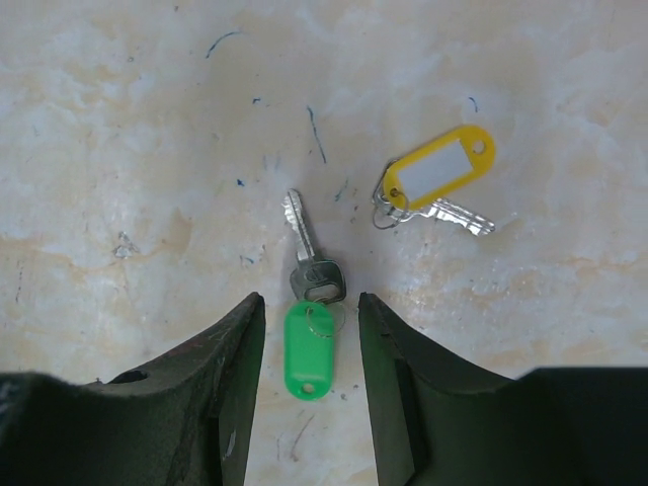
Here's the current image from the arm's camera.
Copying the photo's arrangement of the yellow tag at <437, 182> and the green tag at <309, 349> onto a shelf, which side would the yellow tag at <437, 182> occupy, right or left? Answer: Right.
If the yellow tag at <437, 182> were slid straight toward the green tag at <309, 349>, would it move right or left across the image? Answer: Left.
